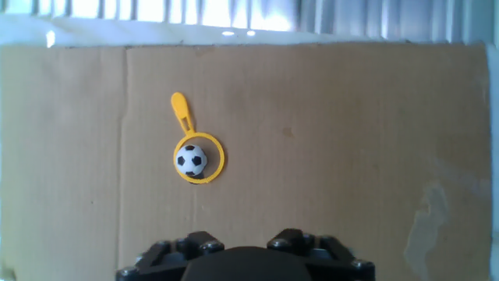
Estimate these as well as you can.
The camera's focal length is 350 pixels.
Hey, in this wrist-cam shot, is the ball down or up from the handle?
[1] down
[2] up
-> 1
Is the ball narrower than 2 centimetres or not?
[1] No
[2] Yes
-> 1
